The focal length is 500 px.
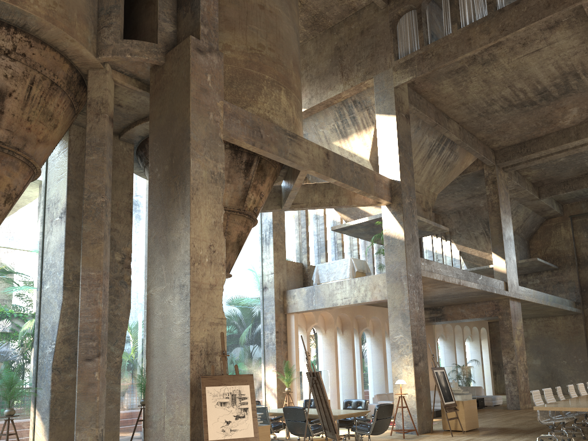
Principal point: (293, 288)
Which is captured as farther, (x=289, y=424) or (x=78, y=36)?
(x=289, y=424)

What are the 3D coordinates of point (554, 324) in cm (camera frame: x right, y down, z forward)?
(1299, 179, 2517)

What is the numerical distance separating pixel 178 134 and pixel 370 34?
8910 mm

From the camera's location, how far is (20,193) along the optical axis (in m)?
7.96

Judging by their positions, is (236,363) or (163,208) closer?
(163,208)

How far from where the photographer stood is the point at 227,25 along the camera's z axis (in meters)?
9.79

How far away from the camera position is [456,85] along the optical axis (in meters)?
14.2

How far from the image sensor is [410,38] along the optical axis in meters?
13.3

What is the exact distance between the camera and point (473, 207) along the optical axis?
23.4 metres

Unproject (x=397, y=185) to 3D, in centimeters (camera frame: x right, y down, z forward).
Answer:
(263, -261, 1281)

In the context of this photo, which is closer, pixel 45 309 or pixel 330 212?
pixel 45 309

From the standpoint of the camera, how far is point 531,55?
12958 mm

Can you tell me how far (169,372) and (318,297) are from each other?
8222mm

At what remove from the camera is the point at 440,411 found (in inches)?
625

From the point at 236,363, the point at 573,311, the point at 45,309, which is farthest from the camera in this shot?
the point at 236,363

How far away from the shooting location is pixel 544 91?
14.7m

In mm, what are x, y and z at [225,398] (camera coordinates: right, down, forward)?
(-866, 1393, 6423)

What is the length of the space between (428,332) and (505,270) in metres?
5.14

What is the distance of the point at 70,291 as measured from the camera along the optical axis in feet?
30.0

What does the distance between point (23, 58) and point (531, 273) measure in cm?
2507

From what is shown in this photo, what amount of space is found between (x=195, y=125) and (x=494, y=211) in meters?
14.2

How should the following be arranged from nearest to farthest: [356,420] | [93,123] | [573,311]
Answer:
[93,123] < [356,420] < [573,311]

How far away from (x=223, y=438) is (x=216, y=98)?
4.94 m
